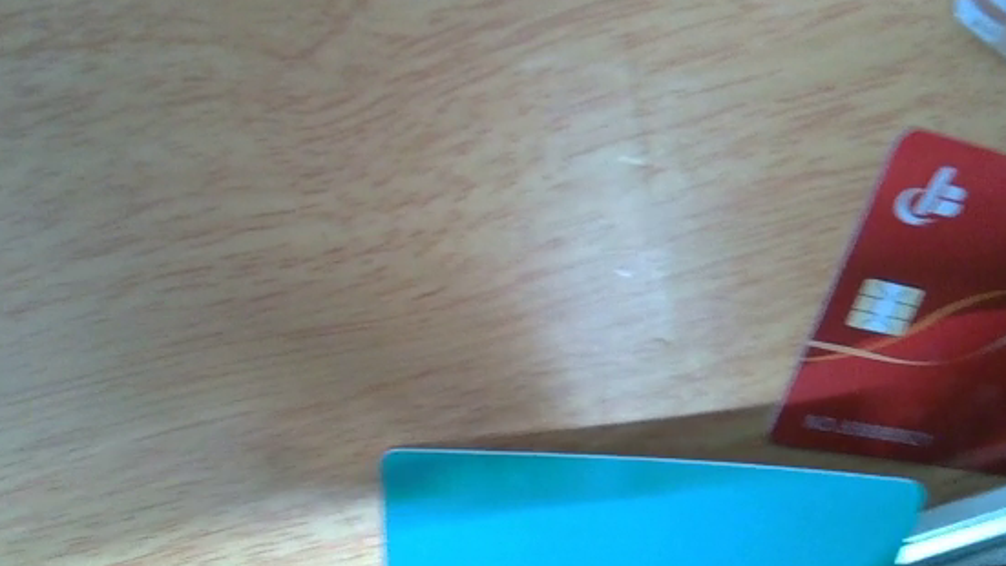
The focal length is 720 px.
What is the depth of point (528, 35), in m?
0.09
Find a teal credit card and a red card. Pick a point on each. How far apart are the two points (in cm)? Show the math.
Teal credit card: at (499, 535), depth: about 12.0 cm
Red card: at (961, 345), depth: about 12.2 cm
Difference in the image plane: about 8.5 cm
Depth difference = 12.2 - 12.0 = 0.2 cm
Distance = sqrt(difference in the image plane^2 + depth difference^2) = sqrt(8.5^2 + 0.2^2) = 8.5 cm
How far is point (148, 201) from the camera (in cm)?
9.0
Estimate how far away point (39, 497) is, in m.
0.10
